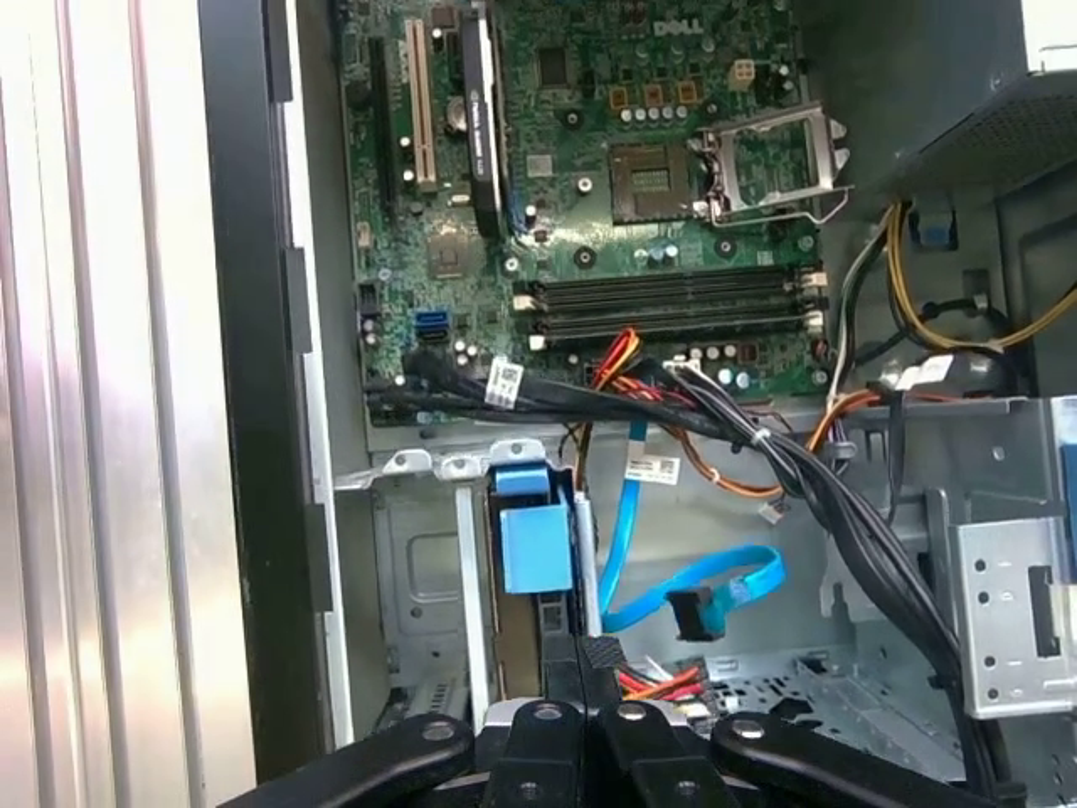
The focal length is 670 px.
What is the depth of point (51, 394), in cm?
36.2
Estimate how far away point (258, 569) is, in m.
0.188
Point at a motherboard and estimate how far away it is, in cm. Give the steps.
Pixel: (551, 201)
Edge pixels: (352, 199), (805, 199)
Apparent size = 805 − 352 = 453 px
True size ≈ 23.2 cm
Distance from the camera = focal length × true size / apparent size = 670 × 23.2 / 453 = 34.3 cm
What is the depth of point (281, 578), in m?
0.189
